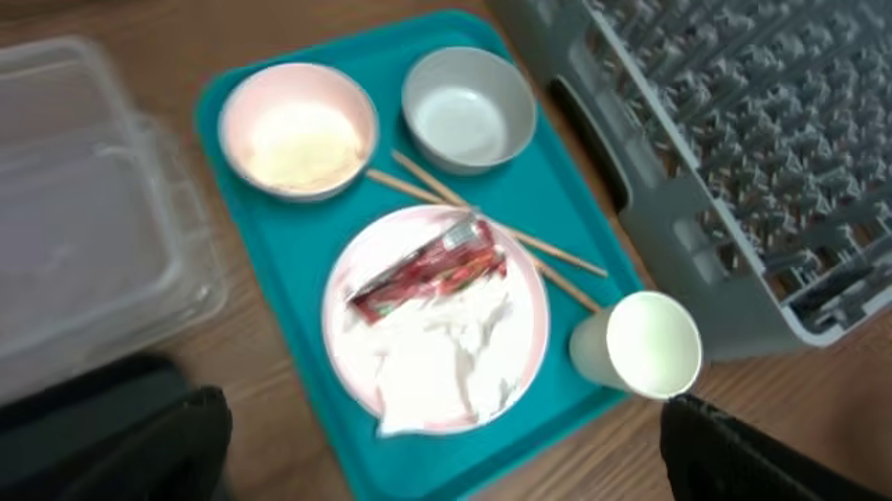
1. In the camera image, which one lacks the other on its left side: the red wrapper or the cup?
the red wrapper
2. Counting the cup and the red wrapper, how many lie further right in the image than the red wrapper: one or none?
one
